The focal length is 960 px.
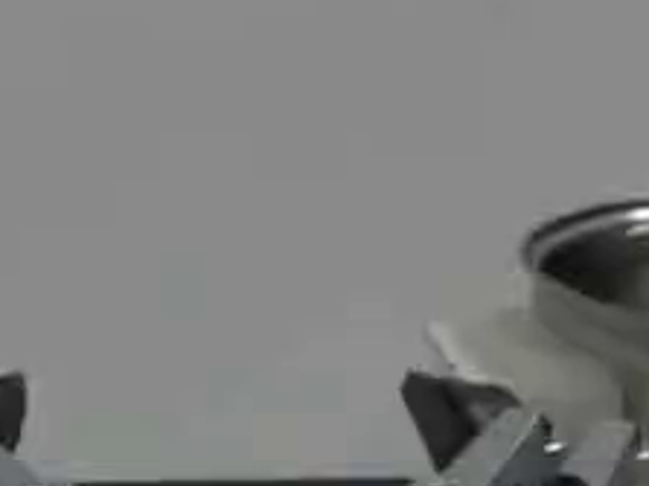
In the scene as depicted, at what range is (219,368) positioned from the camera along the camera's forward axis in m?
0.71

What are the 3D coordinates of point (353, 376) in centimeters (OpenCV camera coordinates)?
(1.8, 9.6, 72.2)

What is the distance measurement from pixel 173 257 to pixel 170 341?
0.207 ft

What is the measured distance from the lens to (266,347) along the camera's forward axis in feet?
2.32

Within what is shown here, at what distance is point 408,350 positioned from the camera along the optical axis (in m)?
0.72

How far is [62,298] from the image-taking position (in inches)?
26.67

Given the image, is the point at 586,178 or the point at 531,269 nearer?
the point at 531,269

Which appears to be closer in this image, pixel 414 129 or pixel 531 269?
pixel 531 269

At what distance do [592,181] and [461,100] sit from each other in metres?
0.11

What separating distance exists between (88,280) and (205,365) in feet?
0.34

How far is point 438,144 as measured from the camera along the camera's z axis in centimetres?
69.0

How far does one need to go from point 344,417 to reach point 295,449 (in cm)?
4.4

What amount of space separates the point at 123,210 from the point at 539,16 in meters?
0.32

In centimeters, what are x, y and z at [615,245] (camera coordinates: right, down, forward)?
(12.5, 0.0, 45.1)

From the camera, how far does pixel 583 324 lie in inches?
12.64

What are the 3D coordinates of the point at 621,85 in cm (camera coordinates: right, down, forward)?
(20.1, -11.0, 69.8)

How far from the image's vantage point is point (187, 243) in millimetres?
681

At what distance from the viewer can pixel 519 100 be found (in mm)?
691

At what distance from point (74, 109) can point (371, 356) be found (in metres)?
0.28

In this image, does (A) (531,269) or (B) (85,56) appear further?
(B) (85,56)

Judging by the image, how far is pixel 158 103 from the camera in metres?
0.65
